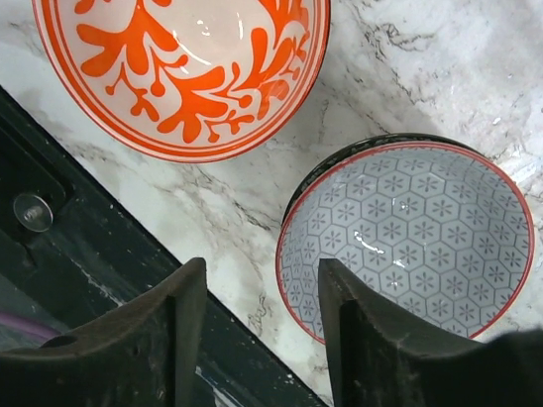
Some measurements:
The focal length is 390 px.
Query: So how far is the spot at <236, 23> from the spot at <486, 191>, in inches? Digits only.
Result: 5.4
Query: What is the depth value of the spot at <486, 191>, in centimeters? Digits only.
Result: 15.6
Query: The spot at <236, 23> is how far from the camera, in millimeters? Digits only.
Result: 190
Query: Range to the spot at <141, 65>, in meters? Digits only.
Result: 0.193
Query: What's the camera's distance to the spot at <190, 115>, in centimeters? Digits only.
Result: 19.3
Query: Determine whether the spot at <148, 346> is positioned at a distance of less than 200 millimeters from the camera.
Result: yep
